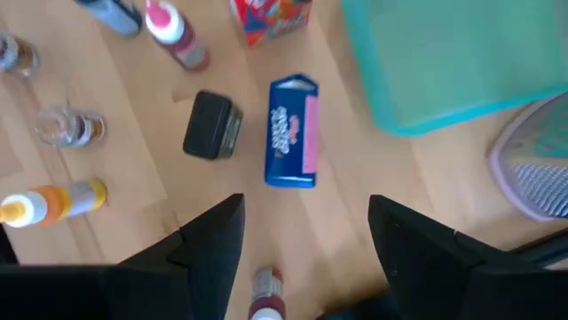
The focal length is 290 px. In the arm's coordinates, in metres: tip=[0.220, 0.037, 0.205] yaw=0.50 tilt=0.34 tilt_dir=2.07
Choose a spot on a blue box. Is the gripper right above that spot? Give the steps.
Blue box: pixel (290, 165)
Spot straight below the gripper: (298, 181)
Error right in the picture: about -0.005 m
Error up in the picture: about 0.012 m
Picture right, in the arm's axes = (cos(yaw), sin(yaw)) = (cos(0.50), sin(0.50)) = (0.878, 0.479)
Picture up, in the arm's axes = (-sin(yaw), cos(yaw)) = (-0.479, 0.878)
Move = error right * picture right + error up * picture up = -0.005 * (0.878, 0.479) + 0.012 * (-0.479, 0.878) = (-0.010, 0.008) m
Target = tip + move = (0.220, 0.037) + (-0.010, 0.008) = (0.210, 0.045) m
Distance to move = sqrt((-0.010)^2 + 0.008^2) = 0.013 m
Lined up (within 0.02 m)? 0.013 < 0.02, so yes
